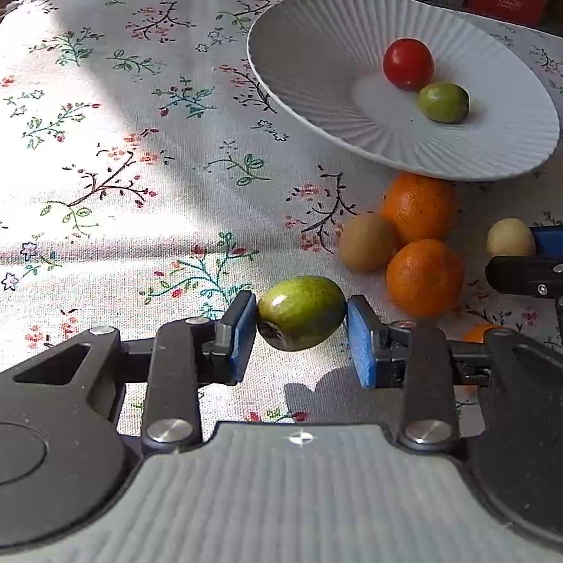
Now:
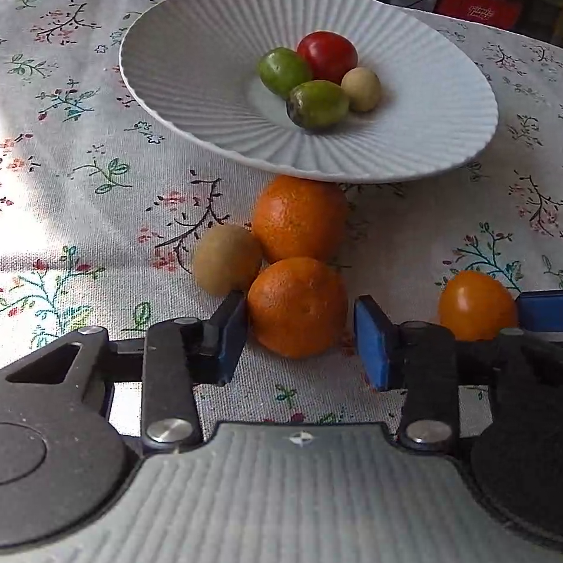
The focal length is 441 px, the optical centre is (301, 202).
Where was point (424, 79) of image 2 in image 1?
[494, 87]
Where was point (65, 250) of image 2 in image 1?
[221, 236]
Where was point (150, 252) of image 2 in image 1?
[298, 236]
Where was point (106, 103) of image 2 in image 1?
[225, 101]
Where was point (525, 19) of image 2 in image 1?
[551, 10]
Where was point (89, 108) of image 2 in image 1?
[210, 105]
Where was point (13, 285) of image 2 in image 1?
[173, 269]
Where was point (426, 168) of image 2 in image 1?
[514, 170]
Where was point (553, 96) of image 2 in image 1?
out of view
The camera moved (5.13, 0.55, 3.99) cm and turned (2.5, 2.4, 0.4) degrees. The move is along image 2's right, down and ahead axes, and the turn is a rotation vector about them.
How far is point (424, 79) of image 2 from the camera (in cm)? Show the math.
In image 1: (494, 87)
Lens distortion: too large to triangulate
Estimated depth: about 26.3 cm
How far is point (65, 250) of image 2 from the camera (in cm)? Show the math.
In image 1: (221, 236)
Lens distortion: too large to triangulate
Estimated depth: about 16.3 cm
